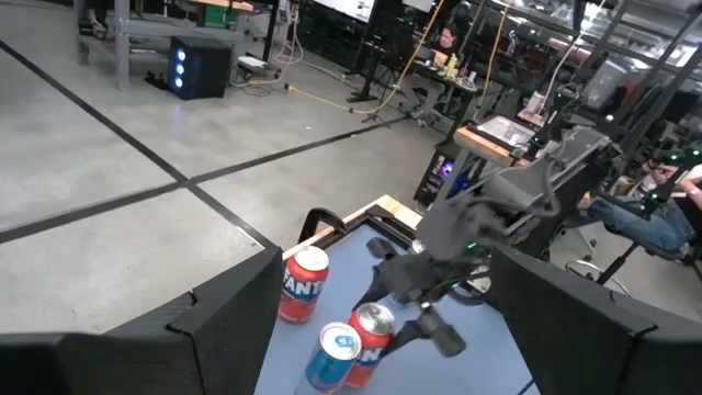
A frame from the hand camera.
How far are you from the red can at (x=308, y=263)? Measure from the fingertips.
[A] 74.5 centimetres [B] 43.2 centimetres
[B] 43.2 centimetres
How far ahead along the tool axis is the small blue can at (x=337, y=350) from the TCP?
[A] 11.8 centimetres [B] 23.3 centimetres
[B] 23.3 centimetres
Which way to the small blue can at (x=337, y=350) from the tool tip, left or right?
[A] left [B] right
[A] left
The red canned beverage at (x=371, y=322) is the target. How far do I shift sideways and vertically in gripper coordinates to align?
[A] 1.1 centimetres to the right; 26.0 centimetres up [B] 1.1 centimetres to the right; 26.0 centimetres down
[B] 1.1 centimetres to the right; 26.0 centimetres down
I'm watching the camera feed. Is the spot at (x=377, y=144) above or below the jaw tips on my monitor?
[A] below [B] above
[B] above
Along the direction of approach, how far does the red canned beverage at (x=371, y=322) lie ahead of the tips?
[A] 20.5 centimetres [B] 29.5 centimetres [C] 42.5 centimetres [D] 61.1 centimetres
[B] 29.5 centimetres
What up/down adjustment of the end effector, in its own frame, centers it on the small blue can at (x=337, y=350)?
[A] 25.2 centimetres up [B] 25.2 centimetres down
[B] 25.2 centimetres down
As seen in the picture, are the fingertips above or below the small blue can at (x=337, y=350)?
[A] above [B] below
[A] above
